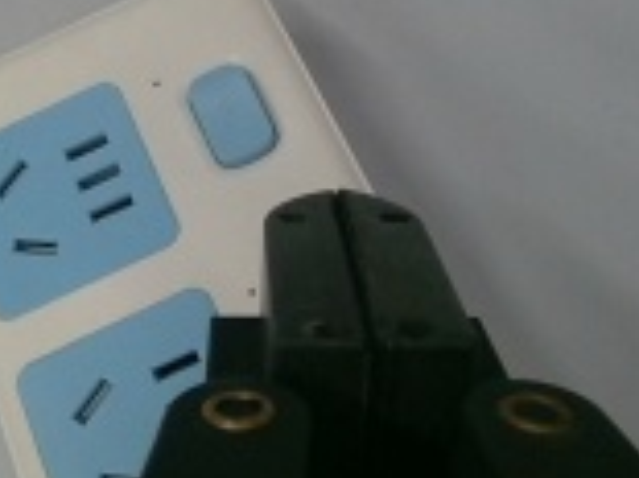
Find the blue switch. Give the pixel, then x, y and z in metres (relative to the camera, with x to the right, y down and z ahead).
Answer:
[232,109], at (-0.015, -0.022, 0.151)

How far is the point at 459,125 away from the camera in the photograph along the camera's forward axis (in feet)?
0.589

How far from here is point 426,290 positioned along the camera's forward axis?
0.084 m

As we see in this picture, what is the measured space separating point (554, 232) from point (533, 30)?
43 mm

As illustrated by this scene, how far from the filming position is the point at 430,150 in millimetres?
179

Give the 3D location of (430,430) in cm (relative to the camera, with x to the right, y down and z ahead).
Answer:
(0.9, 1.6, 7.8)

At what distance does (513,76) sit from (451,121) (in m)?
0.016

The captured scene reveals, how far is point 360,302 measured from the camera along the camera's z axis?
0.082 metres

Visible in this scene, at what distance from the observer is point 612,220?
0.172 m

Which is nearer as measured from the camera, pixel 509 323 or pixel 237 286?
pixel 237 286

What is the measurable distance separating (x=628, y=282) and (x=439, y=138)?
0.044 m

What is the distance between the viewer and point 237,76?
153 millimetres

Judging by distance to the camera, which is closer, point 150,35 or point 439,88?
point 150,35

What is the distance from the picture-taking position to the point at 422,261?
8.9 cm

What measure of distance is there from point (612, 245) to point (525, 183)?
0.019 meters

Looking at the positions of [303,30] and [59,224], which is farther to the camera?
[303,30]

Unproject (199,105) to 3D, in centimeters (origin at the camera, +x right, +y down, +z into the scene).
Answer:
(-2.1, -2.3, 15.2)

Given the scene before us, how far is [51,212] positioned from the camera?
0.488ft
